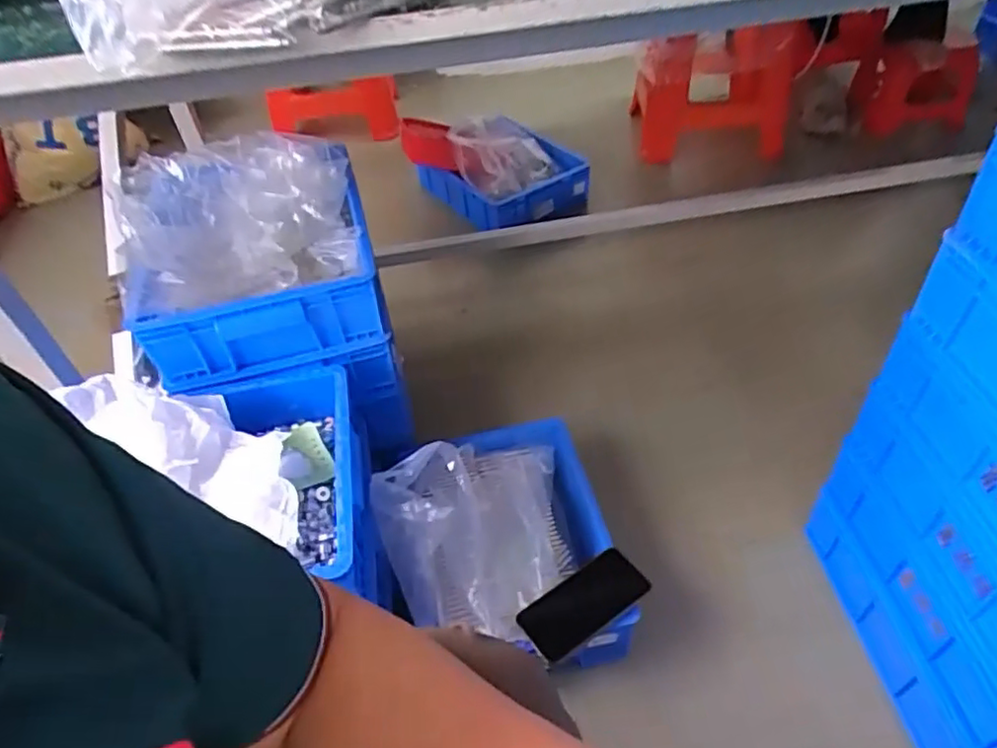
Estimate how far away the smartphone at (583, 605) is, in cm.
77.0
